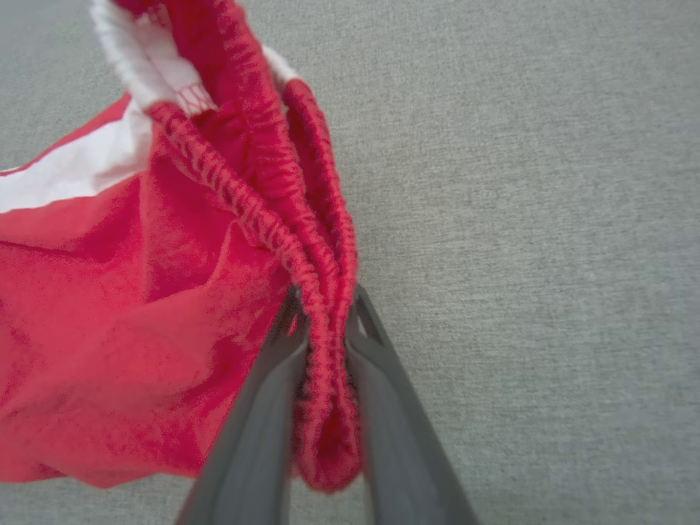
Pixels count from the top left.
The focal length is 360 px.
Q: How far is the spot at <625, 268> from me, looking through this camera (cm)? Leave out the unit.
A: 14
Q: Which one is closer to the lens, the spot at <123, 421> or the spot at <425, 44>, in this image?
A: spot at <123, 421>
Q: As seen in the photo, which lies farther from the camera: the spot at <110, 273> or the spot at <40, 109>?
A: spot at <40, 109>
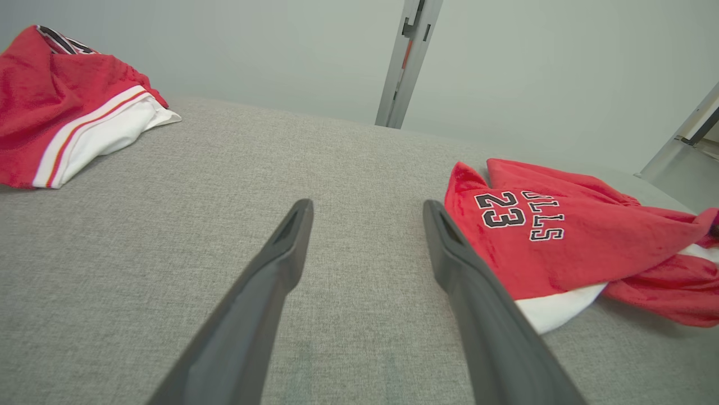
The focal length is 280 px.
Q: How far is the spot at <225, 170> from me, looking through this camera (cm)? Leave out the unit.
A: 25
Q: Which one is closer to the lens, the spot at <359, 44> or the spot at <151, 153>, in this image?
A: spot at <151, 153>
Q: As seen in the photo, which lies farther from the camera: the spot at <291, 369> or the spot at <409, 14>?
A: spot at <409, 14>
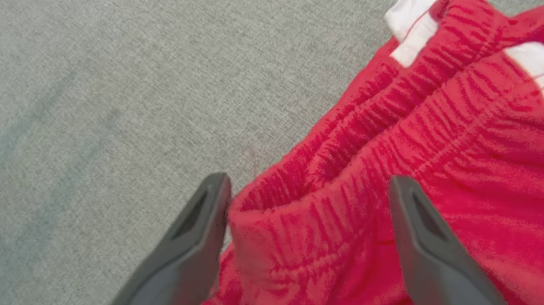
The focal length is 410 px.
Q: How far is the spot at <86, 117> from me, looking through this camera (cm)? Leave out the unit.
A: 22
Q: Which one is closer to the lens, the spot at <530, 175> or the spot at <108, 171>, in this image?
A: spot at <530, 175>
Q: As seen in the photo, which lies farther from the camera: the spot at <327, 133> or the spot at <43, 72>?
A: spot at <43, 72>
